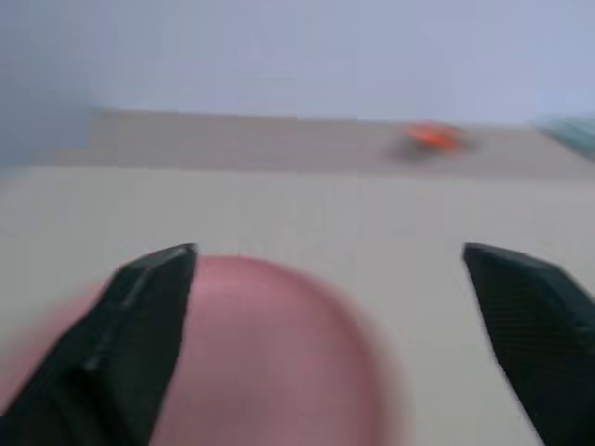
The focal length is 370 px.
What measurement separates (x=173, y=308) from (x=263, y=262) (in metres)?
0.206

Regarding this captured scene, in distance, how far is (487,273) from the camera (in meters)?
0.088

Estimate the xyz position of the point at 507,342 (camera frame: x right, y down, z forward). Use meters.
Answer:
(0.047, 0.027, 0.081)

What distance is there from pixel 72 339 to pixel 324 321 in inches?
7.79

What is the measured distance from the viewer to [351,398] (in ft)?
0.645

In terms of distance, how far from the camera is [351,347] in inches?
8.83

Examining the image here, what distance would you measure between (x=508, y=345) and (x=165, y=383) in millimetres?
76

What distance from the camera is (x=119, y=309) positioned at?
0.207ft

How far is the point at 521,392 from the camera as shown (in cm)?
7.7

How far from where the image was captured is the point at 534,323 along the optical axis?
0.072 metres

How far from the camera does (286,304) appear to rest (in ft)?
0.845

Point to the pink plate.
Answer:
(279, 362)

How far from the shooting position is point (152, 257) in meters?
0.084

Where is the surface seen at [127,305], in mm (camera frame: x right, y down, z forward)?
(-30, 14, 64)
